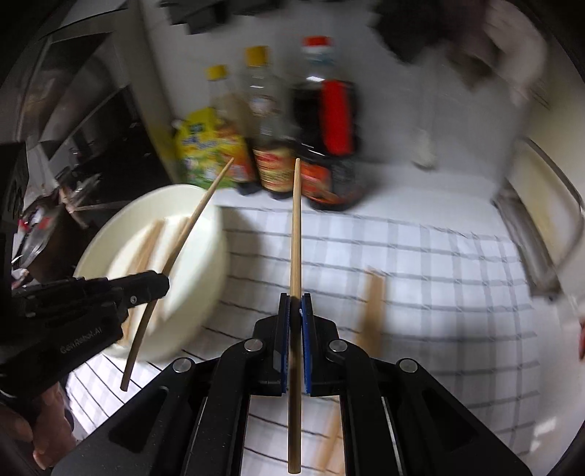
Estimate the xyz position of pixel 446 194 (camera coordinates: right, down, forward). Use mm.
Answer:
(285, -104, 342)

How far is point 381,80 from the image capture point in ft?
0.810

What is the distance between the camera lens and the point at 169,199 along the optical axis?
0.349 meters

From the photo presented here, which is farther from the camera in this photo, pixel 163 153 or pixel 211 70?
pixel 163 153

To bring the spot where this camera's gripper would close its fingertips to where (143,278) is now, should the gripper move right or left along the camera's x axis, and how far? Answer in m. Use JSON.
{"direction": "left", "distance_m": 0.108}

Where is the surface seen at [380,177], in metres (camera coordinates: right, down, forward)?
(0.156, -0.131, 0.371)

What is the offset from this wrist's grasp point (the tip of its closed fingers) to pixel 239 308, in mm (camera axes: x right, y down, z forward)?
(-68, 35, 137)

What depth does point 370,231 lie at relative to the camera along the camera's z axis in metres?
0.289

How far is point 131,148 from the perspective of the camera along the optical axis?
36.3cm

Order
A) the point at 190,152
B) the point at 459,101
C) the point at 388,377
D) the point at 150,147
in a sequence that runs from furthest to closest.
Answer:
the point at 190,152 > the point at 150,147 > the point at 459,101 > the point at 388,377

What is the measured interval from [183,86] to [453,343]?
1.967 ft

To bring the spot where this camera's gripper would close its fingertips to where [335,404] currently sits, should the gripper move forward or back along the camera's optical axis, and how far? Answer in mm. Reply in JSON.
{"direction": "forward", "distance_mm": 51}

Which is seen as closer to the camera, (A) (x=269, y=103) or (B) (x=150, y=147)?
(A) (x=269, y=103)

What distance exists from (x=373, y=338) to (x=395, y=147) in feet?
0.998

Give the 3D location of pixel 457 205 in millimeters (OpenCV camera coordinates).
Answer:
(296, -80, 322)

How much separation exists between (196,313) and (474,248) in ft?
1.219

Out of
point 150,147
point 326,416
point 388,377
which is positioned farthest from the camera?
point 150,147

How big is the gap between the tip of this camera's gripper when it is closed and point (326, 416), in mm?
136

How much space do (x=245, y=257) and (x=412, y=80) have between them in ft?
1.210

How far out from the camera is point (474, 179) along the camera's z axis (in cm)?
30.6

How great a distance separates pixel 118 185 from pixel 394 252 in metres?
0.686

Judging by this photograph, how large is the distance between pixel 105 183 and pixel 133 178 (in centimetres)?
18.6

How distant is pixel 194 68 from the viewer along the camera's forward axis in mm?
288

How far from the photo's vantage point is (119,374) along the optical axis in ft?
0.691

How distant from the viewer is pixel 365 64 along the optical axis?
0.772ft

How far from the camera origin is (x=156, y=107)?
32.4cm
